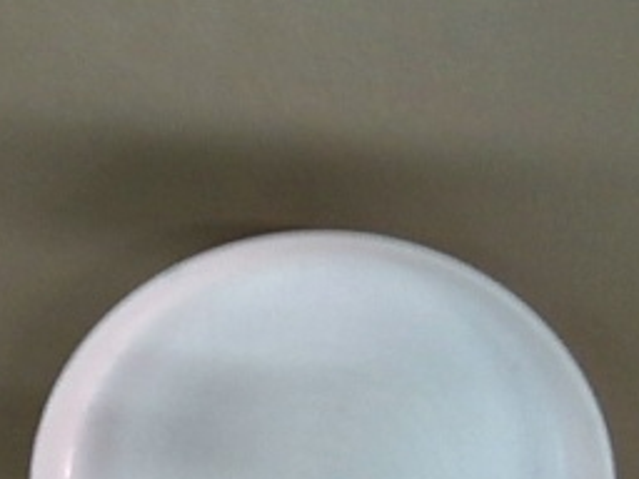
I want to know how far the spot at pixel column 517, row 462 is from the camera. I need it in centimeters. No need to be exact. 33
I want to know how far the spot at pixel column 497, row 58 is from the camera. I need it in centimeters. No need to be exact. 31
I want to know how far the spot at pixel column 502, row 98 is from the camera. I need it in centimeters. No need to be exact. 32
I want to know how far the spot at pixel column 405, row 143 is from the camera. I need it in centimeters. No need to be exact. 32
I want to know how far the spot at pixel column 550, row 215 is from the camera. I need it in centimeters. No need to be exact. 32
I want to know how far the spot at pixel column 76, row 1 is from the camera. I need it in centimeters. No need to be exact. 30
